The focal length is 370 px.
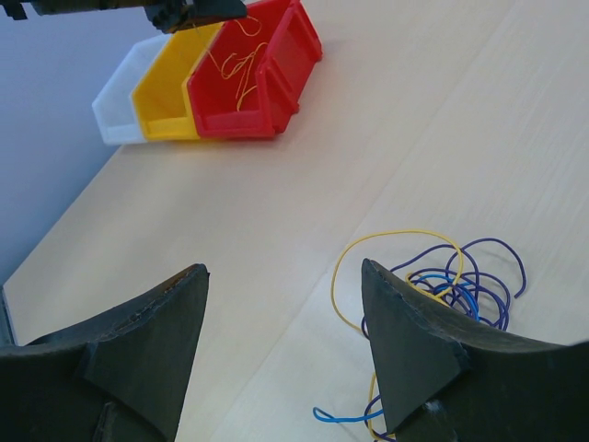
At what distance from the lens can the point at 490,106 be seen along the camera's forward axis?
0.31 meters

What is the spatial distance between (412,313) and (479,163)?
245 millimetres

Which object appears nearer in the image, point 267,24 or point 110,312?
point 110,312

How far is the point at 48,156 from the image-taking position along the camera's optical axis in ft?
2.03

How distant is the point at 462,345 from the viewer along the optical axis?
0.212 ft

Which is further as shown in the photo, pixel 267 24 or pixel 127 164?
pixel 127 164

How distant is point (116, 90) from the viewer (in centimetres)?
60.1

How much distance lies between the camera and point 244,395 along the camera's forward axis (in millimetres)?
288

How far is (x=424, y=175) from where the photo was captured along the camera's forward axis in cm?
31.1

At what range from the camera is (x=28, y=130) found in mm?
586

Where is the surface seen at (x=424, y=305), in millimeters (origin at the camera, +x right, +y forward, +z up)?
(34, 96, -22)

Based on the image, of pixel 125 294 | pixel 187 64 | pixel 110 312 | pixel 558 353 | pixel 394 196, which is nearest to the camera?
pixel 558 353

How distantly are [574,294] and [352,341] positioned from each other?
14.5cm

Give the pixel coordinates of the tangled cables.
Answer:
(448, 281)

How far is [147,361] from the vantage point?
89 millimetres

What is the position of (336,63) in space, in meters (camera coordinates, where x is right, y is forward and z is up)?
(0.051, 0.455, 0.201)

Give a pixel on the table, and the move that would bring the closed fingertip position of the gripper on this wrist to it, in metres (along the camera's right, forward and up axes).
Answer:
(277, 176), offset (-0.015, 0.252, 0.071)

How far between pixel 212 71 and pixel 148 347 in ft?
1.45

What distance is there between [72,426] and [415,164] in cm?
30.9
